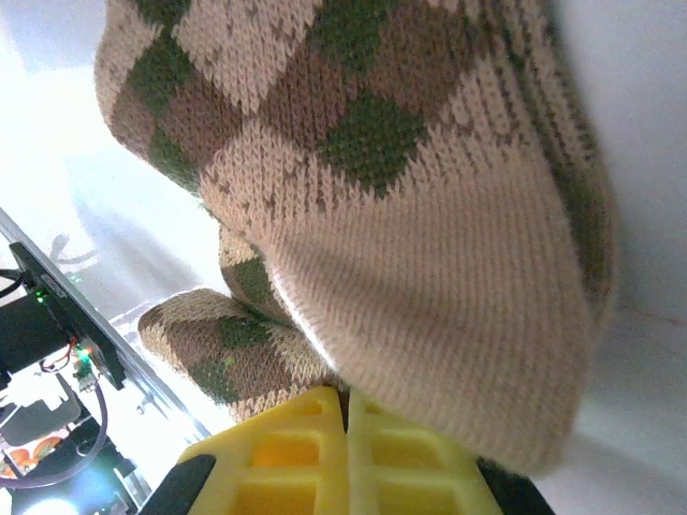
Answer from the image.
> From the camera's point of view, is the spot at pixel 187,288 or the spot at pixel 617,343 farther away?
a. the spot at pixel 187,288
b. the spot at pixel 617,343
a
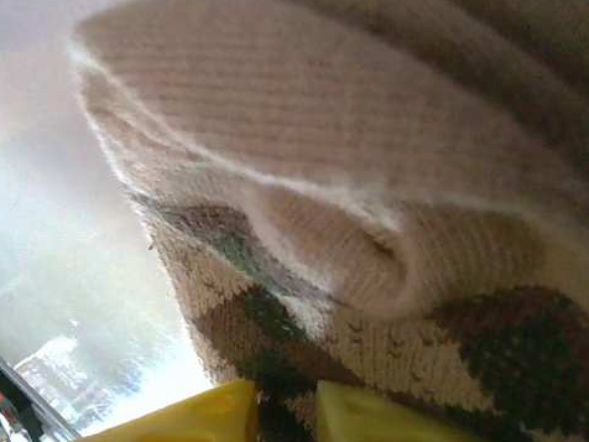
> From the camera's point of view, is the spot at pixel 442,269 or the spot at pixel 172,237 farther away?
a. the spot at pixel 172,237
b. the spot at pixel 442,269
a
